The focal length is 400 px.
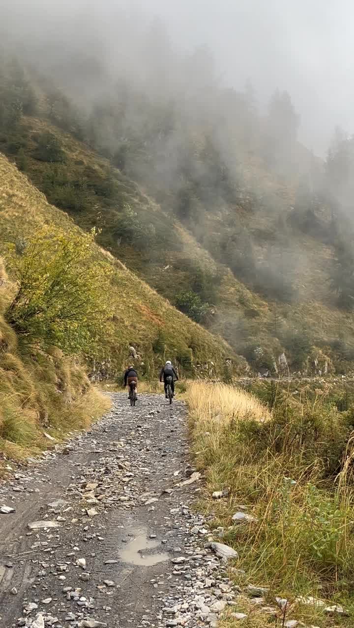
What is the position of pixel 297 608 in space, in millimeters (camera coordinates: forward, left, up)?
(3525, -1074, -2626)

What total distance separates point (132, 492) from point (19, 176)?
58395 millimetres

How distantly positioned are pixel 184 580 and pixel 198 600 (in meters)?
0.42

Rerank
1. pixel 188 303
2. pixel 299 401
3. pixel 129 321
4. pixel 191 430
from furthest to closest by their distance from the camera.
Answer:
pixel 188 303 → pixel 129 321 → pixel 191 430 → pixel 299 401

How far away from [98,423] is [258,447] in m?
8.73

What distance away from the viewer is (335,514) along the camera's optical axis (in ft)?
15.3

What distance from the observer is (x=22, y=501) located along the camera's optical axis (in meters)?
6.46

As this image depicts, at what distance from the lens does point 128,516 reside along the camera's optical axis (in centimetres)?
592

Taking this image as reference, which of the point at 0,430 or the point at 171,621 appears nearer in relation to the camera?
the point at 171,621

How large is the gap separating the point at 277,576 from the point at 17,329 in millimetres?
11535

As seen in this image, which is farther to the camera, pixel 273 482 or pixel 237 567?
pixel 273 482

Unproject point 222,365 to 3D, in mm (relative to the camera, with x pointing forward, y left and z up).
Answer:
(56062, -6433, -7268)

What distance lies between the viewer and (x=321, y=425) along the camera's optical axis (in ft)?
24.2

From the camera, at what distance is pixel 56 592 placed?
3883 millimetres

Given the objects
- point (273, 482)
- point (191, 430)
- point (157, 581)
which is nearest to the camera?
point (157, 581)

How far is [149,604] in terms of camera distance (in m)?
3.70

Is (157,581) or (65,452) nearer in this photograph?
(157,581)

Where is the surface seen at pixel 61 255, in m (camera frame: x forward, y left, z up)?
(13.54, 3.96, 2.01)

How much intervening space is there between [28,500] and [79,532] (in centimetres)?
163

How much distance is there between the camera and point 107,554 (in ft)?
15.5

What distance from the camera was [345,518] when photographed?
4434mm

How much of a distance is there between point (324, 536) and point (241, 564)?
1.00m

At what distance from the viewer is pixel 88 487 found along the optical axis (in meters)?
7.20
